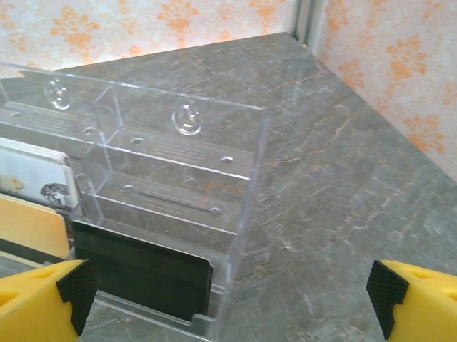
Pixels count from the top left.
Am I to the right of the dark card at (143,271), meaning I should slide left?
yes
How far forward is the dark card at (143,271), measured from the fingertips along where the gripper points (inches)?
1.8 inches
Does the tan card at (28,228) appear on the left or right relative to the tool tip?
left
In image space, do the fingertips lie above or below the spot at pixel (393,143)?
below
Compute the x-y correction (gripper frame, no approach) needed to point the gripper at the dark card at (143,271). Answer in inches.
left 2.0 inches / down 1.9 inches
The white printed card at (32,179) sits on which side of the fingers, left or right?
left
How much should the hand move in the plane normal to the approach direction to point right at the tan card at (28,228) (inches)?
left 5.1 inches / down 1.6 inches
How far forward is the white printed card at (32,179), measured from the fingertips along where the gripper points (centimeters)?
8.1 centimeters
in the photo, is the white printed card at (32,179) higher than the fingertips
yes
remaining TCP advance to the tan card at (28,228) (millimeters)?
74 millimeters
